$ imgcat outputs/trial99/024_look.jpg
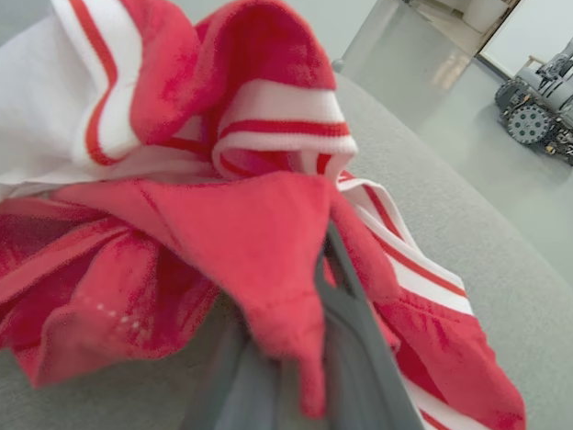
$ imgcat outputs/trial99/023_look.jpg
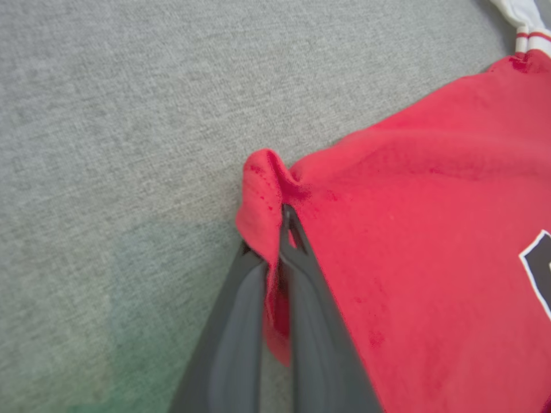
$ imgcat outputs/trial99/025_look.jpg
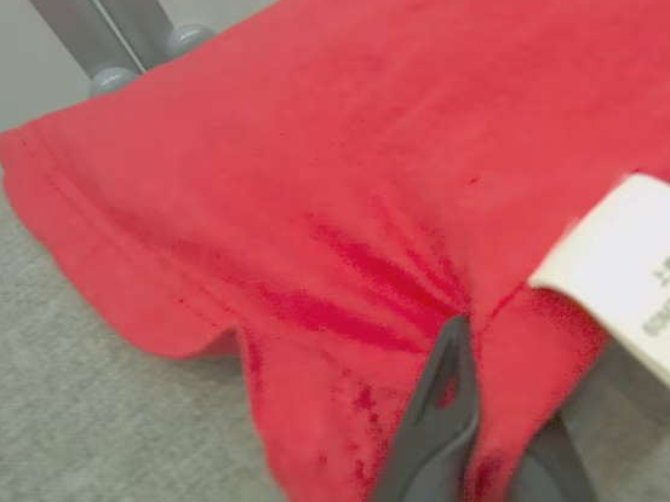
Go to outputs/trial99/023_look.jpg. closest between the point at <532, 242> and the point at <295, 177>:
point at <295, 177>
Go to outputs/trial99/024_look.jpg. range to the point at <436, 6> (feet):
13.3
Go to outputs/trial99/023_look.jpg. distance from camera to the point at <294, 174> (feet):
0.3
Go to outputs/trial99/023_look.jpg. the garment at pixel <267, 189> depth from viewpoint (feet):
0.3
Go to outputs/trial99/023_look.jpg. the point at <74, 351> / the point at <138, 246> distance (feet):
0.1
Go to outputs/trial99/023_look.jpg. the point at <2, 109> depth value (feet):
0.3
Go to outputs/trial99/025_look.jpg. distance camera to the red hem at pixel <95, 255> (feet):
0.5
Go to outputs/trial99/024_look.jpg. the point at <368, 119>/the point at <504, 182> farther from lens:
point at <504, 182>
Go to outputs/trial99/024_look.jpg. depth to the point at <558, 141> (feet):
8.3
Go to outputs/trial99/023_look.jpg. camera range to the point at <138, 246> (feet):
0.3
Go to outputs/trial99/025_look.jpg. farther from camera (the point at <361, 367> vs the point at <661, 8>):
point at <661, 8>
